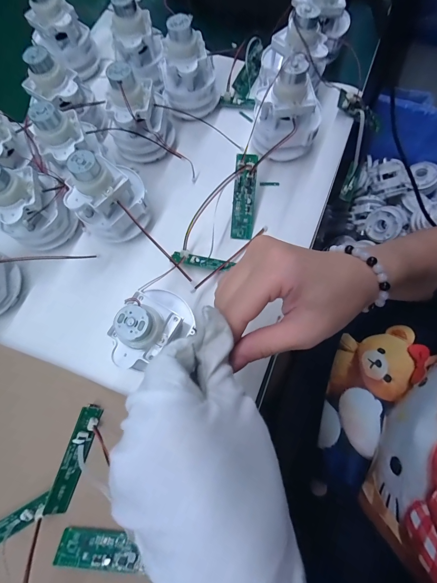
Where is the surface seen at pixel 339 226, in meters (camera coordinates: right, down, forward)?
(0.277, -0.148, 0.628)

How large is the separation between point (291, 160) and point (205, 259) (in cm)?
15.2

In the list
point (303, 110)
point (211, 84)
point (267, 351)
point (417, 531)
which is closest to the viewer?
point (267, 351)

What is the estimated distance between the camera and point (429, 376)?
237 mm

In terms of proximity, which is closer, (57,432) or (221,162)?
(221,162)

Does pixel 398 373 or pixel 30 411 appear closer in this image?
pixel 398 373

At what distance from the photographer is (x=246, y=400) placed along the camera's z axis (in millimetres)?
133

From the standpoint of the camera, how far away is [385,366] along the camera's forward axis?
0.30m

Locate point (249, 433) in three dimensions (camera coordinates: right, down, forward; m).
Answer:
(0.013, 0.060, 0.116)

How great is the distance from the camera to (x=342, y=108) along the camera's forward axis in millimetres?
320

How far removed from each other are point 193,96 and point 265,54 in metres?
0.09

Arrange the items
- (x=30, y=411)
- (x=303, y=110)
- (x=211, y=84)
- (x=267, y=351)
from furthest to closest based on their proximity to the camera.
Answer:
(x=30, y=411) > (x=211, y=84) > (x=303, y=110) > (x=267, y=351)

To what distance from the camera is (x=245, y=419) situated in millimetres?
120

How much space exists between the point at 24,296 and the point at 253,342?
0.832ft

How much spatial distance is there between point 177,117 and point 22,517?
0.42 meters

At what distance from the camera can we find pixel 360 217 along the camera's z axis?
63.6 centimetres

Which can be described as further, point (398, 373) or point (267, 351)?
point (398, 373)

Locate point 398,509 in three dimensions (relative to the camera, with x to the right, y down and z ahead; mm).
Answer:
(142, 172, 218)

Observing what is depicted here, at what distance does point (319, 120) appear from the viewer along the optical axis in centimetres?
28.9

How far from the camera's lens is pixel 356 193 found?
654 millimetres

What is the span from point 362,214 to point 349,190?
0.931ft

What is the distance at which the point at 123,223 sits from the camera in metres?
0.27

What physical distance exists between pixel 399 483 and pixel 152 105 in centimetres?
41.0
